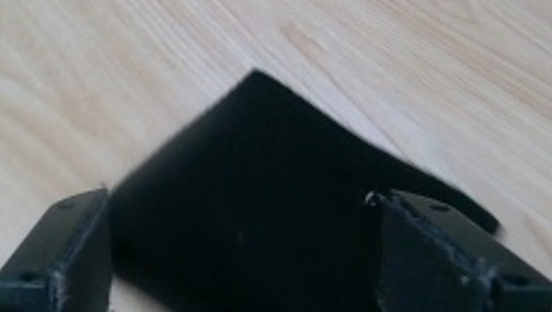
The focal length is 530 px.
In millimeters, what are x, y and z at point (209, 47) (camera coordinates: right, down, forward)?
(-28, -45, 222)

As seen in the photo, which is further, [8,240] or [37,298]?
[8,240]

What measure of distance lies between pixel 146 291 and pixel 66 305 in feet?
0.332

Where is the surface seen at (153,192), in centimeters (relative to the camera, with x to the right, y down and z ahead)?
(-4.0, 1.2, 16.7)

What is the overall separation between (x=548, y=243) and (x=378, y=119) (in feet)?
0.225

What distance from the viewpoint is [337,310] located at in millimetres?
148

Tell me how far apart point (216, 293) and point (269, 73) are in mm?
97

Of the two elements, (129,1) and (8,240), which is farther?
(129,1)

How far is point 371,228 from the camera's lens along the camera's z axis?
16.0 centimetres

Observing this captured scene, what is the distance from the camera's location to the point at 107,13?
23.2cm

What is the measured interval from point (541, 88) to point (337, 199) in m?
0.099

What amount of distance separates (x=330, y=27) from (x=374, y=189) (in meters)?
0.086

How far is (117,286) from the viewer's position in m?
0.168

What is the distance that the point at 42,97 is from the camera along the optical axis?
0.207 m

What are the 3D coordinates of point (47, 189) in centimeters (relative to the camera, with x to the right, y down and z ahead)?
(-8.5, 1.2, 18.5)

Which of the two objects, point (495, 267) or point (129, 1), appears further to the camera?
point (129, 1)

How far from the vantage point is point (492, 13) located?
0.768 ft

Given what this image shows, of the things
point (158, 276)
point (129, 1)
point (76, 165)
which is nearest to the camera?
point (158, 276)

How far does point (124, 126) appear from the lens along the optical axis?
0.201m

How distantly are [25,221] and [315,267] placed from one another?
0.105 m

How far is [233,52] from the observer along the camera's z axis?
0.725ft

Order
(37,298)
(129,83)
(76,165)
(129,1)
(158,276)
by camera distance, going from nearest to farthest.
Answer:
(37,298), (158,276), (76,165), (129,83), (129,1)

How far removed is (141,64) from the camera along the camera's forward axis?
217 millimetres
